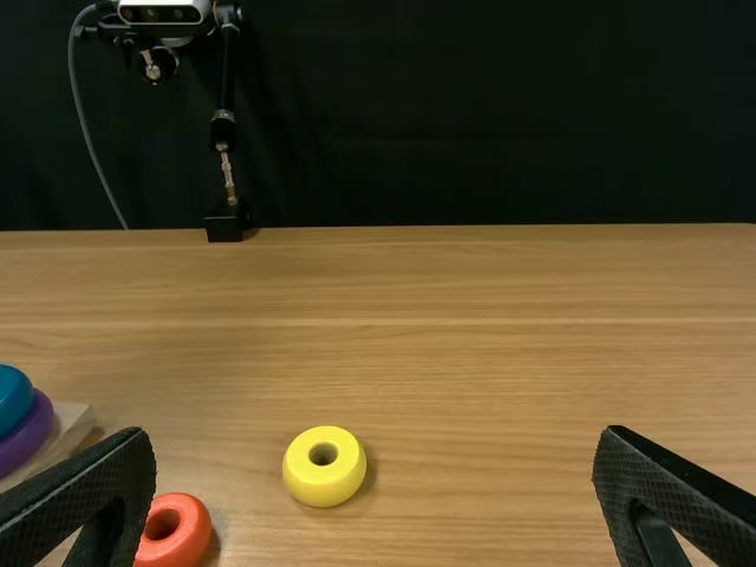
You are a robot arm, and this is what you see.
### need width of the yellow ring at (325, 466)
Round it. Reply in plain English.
Just about 2 inches.

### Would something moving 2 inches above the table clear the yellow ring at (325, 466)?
Yes

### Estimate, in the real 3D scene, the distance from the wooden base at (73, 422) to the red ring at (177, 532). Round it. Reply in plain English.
Estimated: 5 inches.

